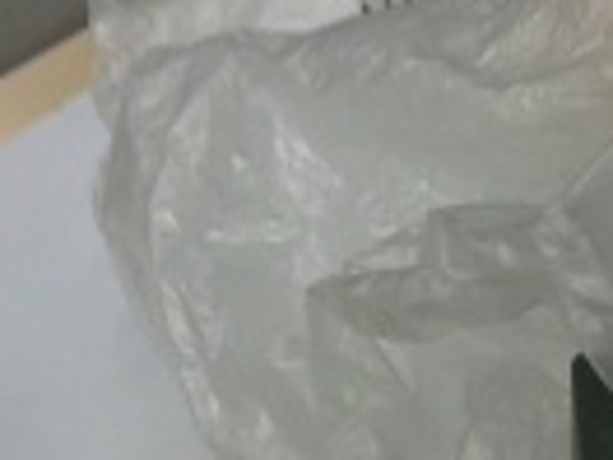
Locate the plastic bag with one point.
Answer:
(522, 230)

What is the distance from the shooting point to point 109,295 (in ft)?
1.13

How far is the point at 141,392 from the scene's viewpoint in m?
0.30

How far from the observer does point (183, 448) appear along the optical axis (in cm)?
28.2

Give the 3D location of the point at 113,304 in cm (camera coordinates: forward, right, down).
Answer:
(33.9, -5.7, 2.4)

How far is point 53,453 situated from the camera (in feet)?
0.98

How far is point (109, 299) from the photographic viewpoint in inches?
13.51

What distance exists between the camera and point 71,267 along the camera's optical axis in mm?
363

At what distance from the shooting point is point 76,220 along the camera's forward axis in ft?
1.25

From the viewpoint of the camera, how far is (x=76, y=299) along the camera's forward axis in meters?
0.35
